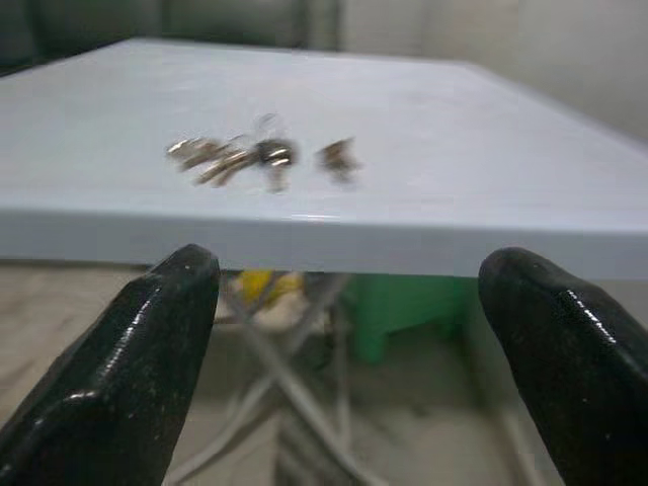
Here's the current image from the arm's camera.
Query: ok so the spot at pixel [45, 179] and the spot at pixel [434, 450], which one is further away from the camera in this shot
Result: spot at pixel [434, 450]
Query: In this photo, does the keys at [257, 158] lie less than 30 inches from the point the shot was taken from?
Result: Yes
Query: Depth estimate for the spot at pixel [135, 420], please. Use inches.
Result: 2.4
